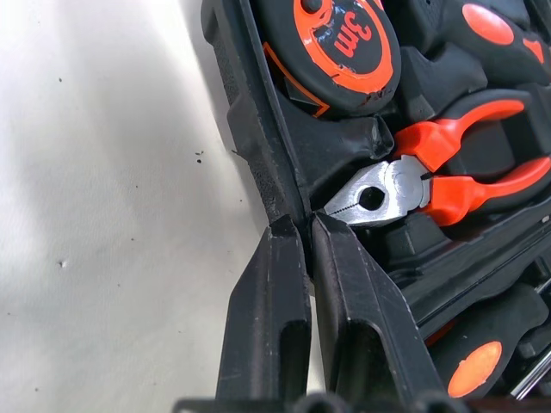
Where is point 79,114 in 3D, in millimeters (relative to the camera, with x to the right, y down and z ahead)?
(-64, -31, 110)

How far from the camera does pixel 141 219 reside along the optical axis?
11.3cm

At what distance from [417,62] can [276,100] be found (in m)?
0.067

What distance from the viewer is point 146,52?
0.123 m

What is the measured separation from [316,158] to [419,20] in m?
0.078

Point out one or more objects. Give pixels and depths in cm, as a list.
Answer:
- tape measure [340, 43]: 10.6 cm

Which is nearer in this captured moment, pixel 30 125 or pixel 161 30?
pixel 30 125

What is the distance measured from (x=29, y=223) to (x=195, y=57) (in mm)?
81

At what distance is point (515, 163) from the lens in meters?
0.147

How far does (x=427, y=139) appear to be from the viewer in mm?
119

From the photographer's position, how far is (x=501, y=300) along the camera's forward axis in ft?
0.467

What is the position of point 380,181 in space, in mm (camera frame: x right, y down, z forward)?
(35, -9, 113)

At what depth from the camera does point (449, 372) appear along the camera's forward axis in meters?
0.126

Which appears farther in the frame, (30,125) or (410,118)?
(410,118)

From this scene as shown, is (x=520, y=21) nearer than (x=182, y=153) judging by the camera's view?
No

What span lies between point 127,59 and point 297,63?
0.063 metres

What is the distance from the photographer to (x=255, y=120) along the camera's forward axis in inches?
3.79

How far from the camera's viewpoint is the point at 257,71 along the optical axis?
0.310 feet
